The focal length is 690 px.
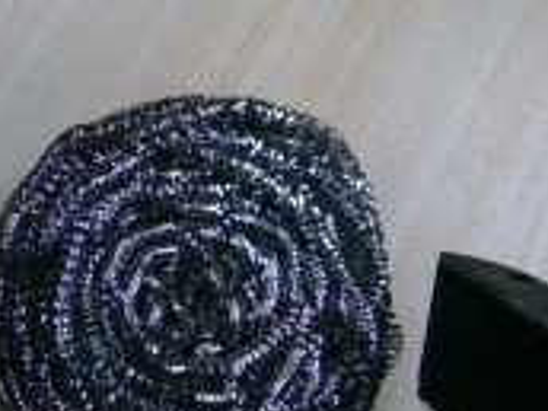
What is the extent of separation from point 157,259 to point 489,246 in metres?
0.077

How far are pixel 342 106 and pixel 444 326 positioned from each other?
0.056 meters

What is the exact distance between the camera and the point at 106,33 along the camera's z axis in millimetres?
134

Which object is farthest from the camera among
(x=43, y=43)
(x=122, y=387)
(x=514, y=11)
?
(x=514, y=11)

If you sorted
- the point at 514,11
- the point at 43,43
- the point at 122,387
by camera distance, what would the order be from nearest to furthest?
the point at 122,387, the point at 43,43, the point at 514,11

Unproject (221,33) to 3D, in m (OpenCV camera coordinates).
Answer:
(-0.011, -0.034, 0.140)

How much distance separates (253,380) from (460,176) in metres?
0.074

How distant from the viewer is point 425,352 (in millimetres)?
102

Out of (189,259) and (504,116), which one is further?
(504,116)

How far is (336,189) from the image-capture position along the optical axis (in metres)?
0.096

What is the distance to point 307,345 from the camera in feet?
0.290

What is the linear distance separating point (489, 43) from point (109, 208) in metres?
0.094

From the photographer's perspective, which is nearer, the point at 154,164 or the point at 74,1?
the point at 154,164

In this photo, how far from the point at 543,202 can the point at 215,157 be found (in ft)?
0.260

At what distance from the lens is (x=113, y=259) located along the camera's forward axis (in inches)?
3.43

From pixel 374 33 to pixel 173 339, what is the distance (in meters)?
0.086

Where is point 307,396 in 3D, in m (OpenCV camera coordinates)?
(0.004, 0.024, 0.087)

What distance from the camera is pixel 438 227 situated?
140mm

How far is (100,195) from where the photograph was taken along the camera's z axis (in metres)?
0.089

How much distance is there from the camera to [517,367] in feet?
0.283

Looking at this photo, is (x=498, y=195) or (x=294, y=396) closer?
(x=294, y=396)

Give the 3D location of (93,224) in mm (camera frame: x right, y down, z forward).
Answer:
(-23, 2, 88)

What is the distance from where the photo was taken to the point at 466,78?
0.488 ft
